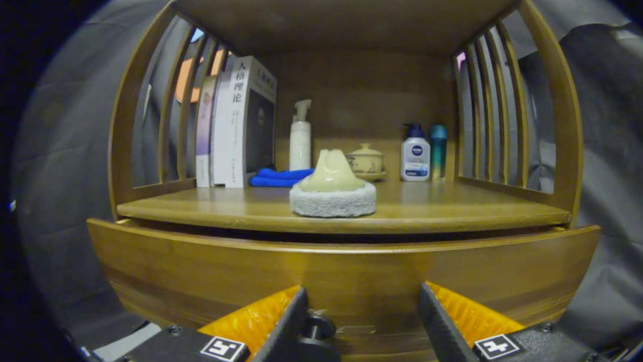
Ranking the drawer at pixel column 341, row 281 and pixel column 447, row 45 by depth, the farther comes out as pixel column 447, row 45.
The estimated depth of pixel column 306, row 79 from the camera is 50.7 cm.
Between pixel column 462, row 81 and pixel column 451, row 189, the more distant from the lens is pixel column 462, row 81.
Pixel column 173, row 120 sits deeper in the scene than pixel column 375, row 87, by 42.7 cm.
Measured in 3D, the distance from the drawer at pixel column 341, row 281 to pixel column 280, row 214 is 8.2 cm.
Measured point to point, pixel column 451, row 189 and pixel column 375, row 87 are 32.0 cm apart.
